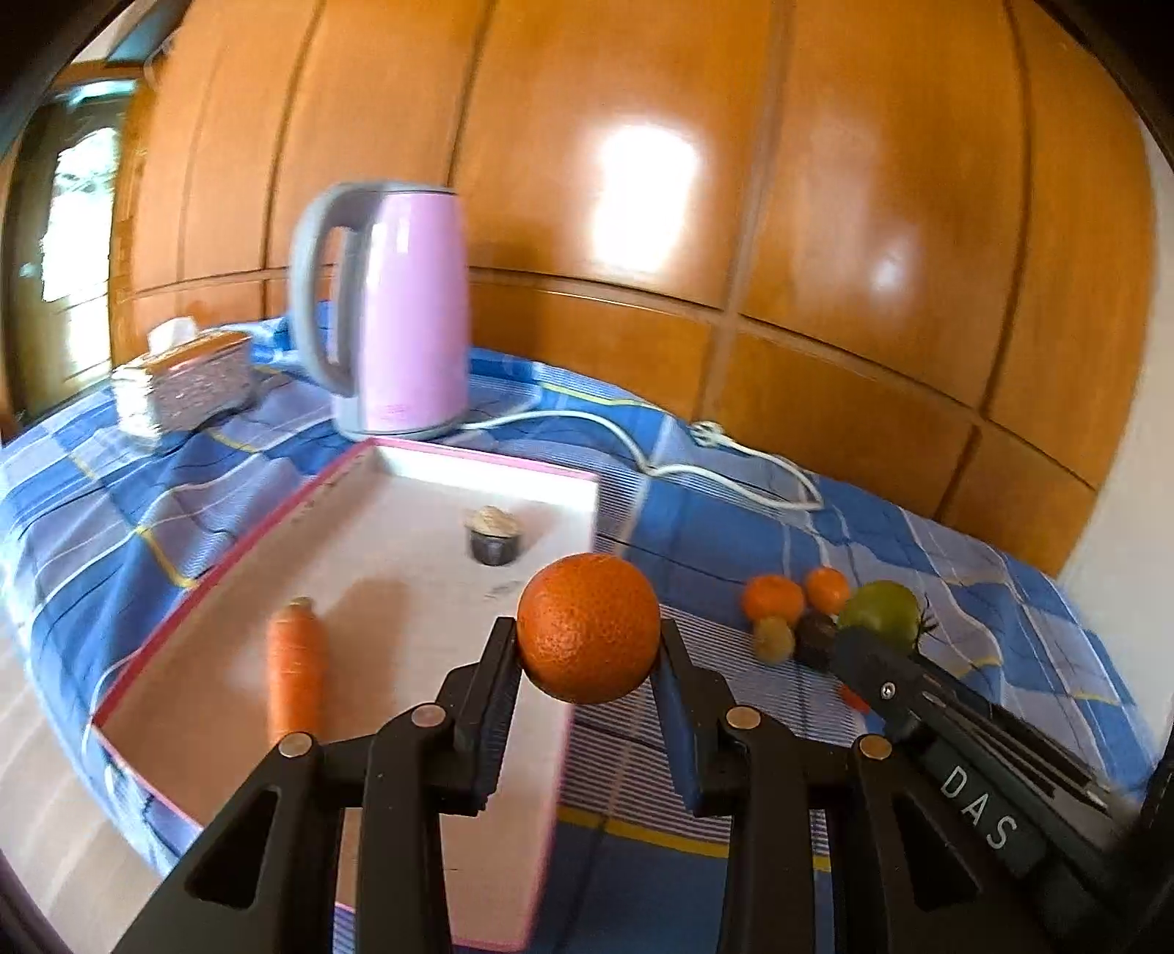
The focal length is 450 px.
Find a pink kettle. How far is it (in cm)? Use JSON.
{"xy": [393, 369], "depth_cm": 36.2}
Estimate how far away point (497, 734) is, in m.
0.08
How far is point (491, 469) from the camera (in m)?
0.34
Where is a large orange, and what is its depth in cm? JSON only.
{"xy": [588, 614], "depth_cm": 10.1}
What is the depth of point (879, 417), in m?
0.48
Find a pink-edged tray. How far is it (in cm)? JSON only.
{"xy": [373, 541], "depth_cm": 27.1}
